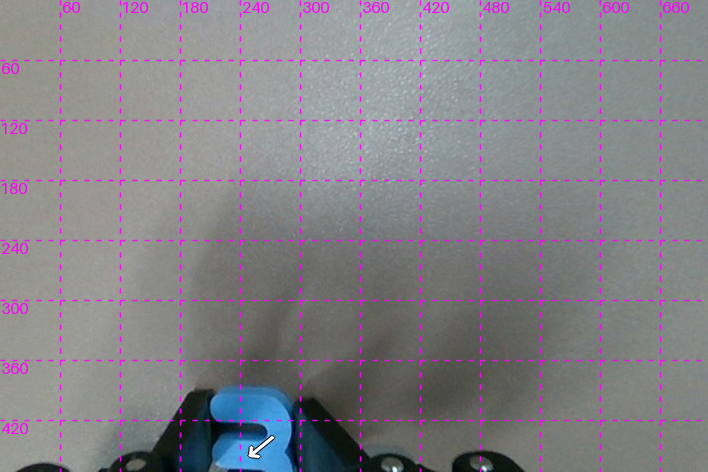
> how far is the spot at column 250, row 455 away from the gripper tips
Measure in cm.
2.0 centimeters
